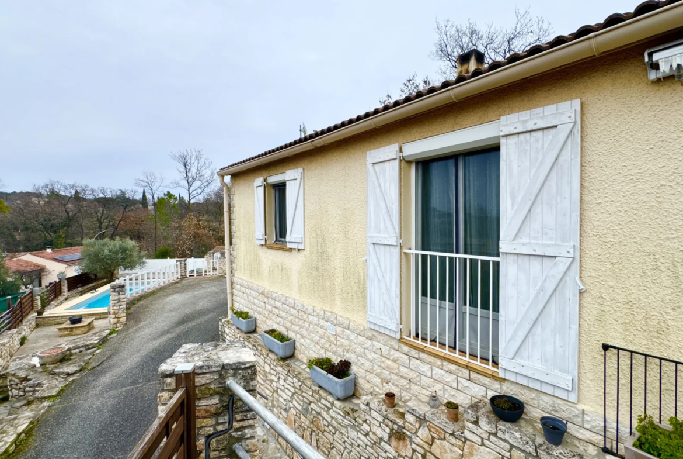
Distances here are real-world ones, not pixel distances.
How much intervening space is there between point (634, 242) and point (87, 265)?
24847mm

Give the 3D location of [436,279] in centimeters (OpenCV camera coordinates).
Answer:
(113, 59, 356)

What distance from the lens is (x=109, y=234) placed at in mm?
30078

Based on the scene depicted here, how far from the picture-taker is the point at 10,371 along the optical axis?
7.56 metres

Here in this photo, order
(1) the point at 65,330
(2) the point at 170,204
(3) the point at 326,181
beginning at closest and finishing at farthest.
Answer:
(3) the point at 326,181, (1) the point at 65,330, (2) the point at 170,204

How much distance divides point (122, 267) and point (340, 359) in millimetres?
20973

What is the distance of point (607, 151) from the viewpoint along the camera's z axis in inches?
90.8

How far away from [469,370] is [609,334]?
1275 mm

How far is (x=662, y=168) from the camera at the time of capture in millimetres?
2086

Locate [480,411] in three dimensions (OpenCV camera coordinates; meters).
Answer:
(1.31, 1.71, 2.84)

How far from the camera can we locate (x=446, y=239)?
354cm

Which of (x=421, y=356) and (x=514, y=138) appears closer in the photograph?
(x=514, y=138)

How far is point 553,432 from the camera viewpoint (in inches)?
93.7

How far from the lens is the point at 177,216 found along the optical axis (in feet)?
97.5

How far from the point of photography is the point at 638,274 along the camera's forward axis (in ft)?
7.20

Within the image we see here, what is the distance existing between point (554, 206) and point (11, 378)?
1175cm

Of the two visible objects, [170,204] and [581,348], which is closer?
[581,348]

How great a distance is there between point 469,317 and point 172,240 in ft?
95.0

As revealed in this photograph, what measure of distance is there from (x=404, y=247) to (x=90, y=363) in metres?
9.68

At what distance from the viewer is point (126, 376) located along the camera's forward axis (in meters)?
7.50

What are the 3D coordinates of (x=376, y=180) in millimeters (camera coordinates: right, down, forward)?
(466, -647, 3967)

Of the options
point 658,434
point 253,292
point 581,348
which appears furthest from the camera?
point 253,292

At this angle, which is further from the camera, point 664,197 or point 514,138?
point 514,138
